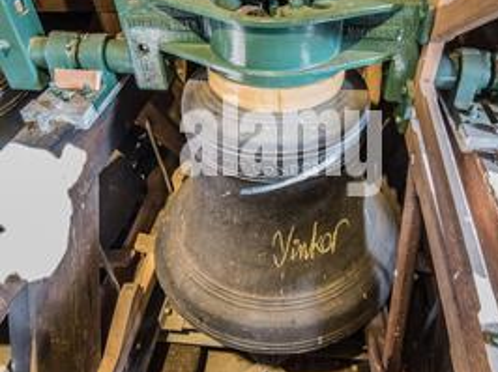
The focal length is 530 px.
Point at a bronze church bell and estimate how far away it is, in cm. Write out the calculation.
Location: (276, 227)
Endpoints: (268, 92), (279, 354)
Size in pixels = sqrt((279 - 268)**2 + (354 - 92)**2) = 262 px
Actual size ~ 67.4 cm
Distance from the camera = focal length * actual size / size in pixels = 530 * 67.4 / 262 = 136.3 cm
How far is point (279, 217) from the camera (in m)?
1.283
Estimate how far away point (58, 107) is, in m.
1.357
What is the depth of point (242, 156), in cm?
111.4
